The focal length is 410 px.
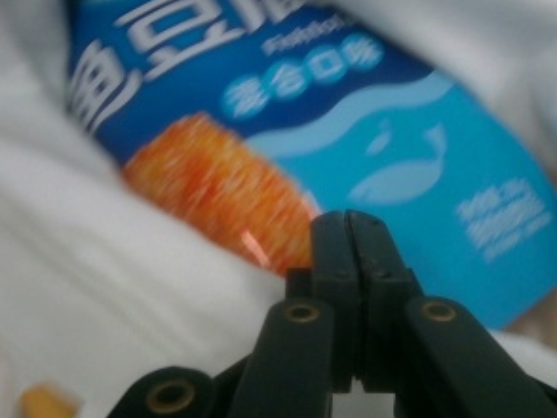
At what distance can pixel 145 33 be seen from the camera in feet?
0.518

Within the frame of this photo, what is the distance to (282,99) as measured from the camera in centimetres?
13.6

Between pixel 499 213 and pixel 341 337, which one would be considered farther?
pixel 499 213

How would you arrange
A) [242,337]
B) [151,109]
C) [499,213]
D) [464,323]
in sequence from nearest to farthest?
[464,323] → [242,337] → [499,213] → [151,109]

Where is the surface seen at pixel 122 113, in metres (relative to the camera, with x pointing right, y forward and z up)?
(-0.054, 0.149, 0.034)

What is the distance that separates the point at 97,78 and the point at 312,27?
8.2cm

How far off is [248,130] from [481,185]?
75 millimetres

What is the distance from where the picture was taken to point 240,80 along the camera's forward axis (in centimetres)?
14.1

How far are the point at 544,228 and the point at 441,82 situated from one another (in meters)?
0.060

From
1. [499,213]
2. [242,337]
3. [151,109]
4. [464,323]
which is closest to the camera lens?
[464,323]

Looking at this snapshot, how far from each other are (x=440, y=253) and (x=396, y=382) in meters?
0.051

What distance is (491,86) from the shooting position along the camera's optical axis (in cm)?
14.3

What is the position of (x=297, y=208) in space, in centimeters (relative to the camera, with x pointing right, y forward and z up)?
(0.6, 11.9, 0.0)

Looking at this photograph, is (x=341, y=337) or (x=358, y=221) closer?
(x=341, y=337)

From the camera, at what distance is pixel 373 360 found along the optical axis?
2.89 inches

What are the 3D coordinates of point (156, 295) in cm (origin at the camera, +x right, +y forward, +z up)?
(-2.7, 9.4, -1.9)

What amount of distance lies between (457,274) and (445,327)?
0.166 ft

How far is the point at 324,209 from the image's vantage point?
0.388 feet

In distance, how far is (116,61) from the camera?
6.15 inches

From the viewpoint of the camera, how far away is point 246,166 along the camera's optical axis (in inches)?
5.02

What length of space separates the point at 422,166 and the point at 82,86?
0.127m

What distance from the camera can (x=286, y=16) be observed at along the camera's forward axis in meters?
0.154

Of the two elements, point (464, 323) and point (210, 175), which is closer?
point (464, 323)
